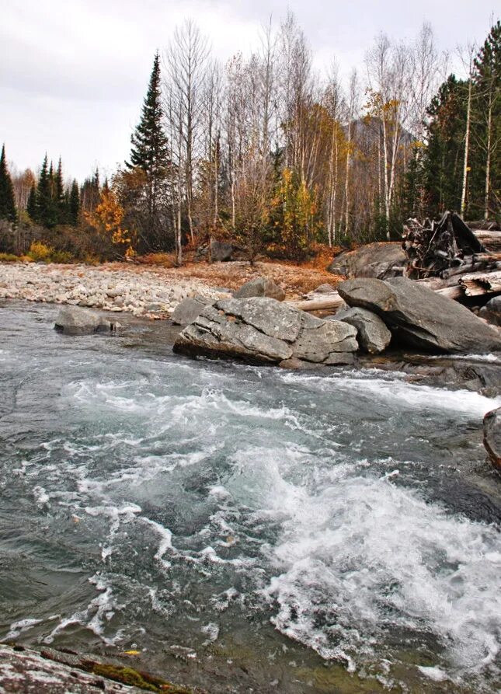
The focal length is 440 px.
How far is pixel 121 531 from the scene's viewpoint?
296cm

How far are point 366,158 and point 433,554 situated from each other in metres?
32.8

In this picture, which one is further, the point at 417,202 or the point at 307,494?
the point at 417,202

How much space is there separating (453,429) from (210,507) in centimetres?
322

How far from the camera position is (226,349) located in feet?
26.8

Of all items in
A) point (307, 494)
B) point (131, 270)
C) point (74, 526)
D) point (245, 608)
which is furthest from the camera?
point (131, 270)

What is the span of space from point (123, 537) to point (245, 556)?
2.71 feet

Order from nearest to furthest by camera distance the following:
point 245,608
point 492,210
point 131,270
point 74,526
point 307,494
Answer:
1. point 245,608
2. point 74,526
3. point 307,494
4. point 492,210
5. point 131,270

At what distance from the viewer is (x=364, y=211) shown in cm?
3450

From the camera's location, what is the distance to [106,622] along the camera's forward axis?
7.18 feet

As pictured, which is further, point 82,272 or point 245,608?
point 82,272

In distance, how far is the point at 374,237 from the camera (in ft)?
81.9

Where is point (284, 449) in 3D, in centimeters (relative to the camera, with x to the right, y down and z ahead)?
(34, 103, 439)

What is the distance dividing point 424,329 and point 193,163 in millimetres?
24778

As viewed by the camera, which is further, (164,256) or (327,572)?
(164,256)

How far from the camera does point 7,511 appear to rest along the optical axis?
3.09m

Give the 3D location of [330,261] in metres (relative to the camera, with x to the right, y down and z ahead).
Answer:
(4.57, -4.88, 24.88)

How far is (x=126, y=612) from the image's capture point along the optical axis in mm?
2268

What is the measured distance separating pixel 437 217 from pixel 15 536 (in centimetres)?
2191

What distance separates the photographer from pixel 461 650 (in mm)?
2137

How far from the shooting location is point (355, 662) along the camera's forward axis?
2043 millimetres

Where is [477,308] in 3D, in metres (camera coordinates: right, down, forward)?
(5.68, -0.97, 10.91)

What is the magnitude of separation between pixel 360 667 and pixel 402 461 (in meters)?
2.43
